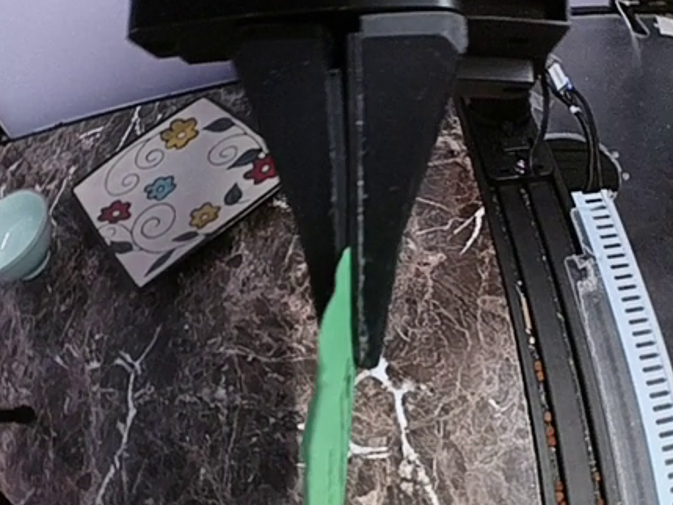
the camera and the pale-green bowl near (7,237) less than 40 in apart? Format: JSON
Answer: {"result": true}
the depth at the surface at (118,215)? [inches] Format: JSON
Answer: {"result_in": 22.0}
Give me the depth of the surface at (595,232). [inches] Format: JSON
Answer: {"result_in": 18.0}
